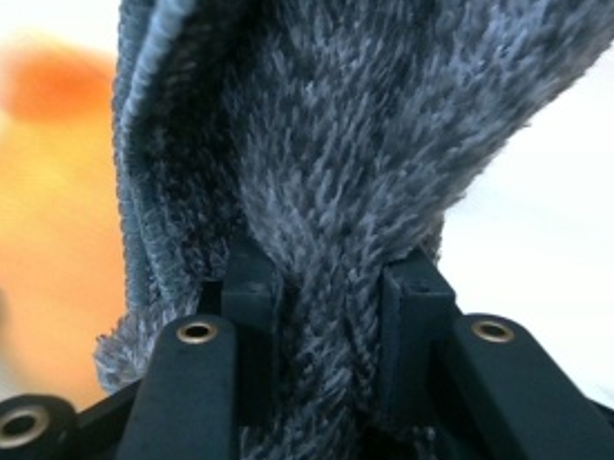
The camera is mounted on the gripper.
Find the depth of the grey cloth at <360, 146>. (Unit: centimeters)

around 7.7 cm

Find the depth of point <184, 289>. (Unit: centimeters)

around 9.1 cm

Find the depth of point <458, 349>. (Unit: centimeters)

around 6.9 cm

Find the depth of point <257, 427>. (Unit: centimeters)

around 8.2 cm

